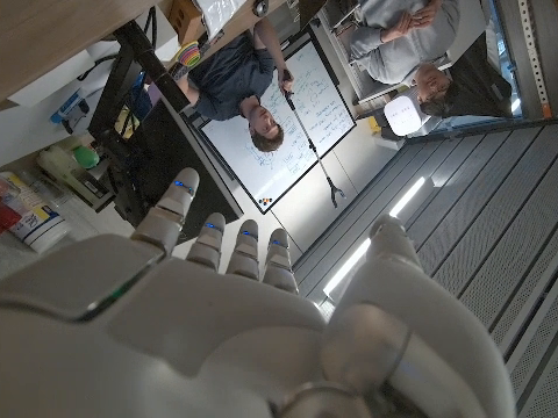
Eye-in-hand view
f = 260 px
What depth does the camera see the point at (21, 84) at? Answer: 0.39 meters or so.
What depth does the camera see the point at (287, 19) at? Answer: 2.26 meters or so.
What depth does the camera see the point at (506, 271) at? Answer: 1.28 meters or so.
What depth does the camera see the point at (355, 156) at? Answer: 2.70 meters or so.
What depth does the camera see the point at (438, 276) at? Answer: 1.50 meters or so.
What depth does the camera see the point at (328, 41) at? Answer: 2.30 meters or so.
